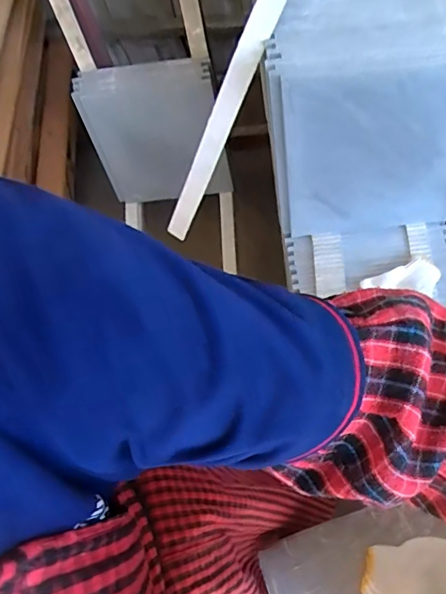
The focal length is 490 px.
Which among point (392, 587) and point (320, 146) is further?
point (320, 146)

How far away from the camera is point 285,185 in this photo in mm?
874

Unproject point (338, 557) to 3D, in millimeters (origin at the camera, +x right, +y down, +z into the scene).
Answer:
(145, 330, 563)

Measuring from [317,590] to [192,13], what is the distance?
113.5 cm

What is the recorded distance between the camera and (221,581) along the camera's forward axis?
42.9 cm

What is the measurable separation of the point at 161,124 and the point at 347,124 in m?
0.712

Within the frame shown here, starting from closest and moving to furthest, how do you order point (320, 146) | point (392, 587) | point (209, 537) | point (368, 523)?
point (209, 537), point (392, 587), point (368, 523), point (320, 146)

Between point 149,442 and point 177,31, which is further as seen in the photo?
point 177,31

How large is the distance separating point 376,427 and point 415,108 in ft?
2.216

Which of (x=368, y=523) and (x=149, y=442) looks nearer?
(x=149, y=442)

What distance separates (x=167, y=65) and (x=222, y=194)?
323mm

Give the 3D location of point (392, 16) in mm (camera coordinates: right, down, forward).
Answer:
(262, -411, 792)

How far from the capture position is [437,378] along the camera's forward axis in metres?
0.217

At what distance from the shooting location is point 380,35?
787 mm

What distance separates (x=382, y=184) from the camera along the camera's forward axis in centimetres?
86.3

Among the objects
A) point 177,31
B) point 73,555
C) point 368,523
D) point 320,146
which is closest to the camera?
point 73,555

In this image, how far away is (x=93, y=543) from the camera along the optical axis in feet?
0.695

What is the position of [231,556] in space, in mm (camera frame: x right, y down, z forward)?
(9, 271, 478)

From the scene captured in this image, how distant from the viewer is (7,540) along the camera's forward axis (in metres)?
0.169

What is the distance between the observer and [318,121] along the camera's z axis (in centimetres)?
78.0

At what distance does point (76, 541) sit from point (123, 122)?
1301 millimetres

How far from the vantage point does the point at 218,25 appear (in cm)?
158.5

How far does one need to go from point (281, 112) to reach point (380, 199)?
0.240 meters
